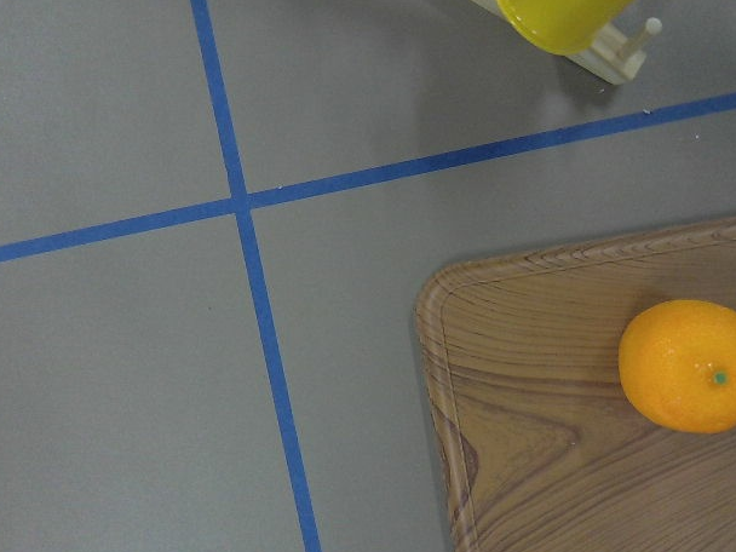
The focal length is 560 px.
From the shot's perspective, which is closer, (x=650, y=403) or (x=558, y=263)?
(x=650, y=403)

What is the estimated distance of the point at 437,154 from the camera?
358 mm

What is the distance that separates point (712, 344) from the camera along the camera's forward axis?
292 mm

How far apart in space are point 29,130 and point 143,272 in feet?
0.385

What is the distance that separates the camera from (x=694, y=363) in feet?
0.957

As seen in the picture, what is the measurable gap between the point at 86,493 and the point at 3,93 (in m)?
0.262

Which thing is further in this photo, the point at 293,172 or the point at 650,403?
the point at 293,172

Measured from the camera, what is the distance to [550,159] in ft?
1.173

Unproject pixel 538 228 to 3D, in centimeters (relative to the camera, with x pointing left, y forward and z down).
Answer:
(-10.8, 35.7, -3.0)

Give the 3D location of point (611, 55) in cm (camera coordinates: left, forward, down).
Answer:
(-14.6, 33.5, -13.2)

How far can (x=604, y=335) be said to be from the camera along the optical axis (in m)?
0.343

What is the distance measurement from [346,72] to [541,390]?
234mm

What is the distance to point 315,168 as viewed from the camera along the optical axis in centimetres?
35.9

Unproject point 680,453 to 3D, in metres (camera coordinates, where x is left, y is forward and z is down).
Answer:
(-0.192, 0.342, 0.109)

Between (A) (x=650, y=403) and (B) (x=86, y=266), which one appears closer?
(A) (x=650, y=403)

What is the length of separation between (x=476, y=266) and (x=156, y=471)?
241 mm

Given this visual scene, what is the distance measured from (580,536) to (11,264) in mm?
397

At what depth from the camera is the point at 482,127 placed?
1.174 ft

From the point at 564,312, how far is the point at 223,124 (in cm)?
24.4

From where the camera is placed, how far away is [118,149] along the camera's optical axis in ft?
1.183

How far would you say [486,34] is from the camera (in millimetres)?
357
